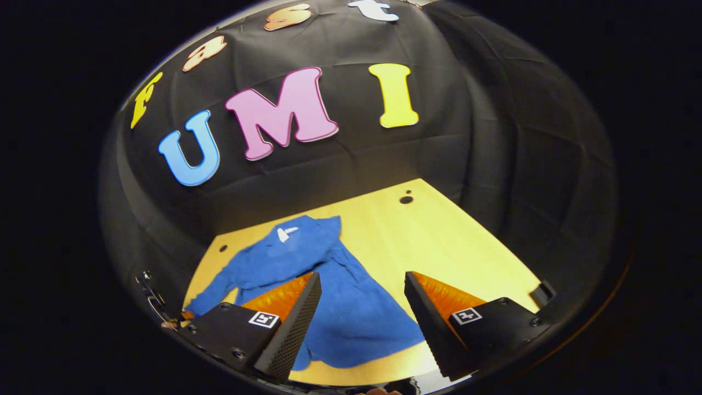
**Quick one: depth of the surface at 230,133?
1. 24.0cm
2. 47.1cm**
2

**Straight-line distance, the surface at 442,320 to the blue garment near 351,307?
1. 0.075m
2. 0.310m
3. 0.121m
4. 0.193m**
2

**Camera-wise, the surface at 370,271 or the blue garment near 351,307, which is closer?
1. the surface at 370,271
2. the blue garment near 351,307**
2

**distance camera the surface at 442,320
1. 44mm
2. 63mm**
2

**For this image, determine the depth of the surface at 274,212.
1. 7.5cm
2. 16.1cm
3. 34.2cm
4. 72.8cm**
4

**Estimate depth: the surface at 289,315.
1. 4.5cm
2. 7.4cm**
2

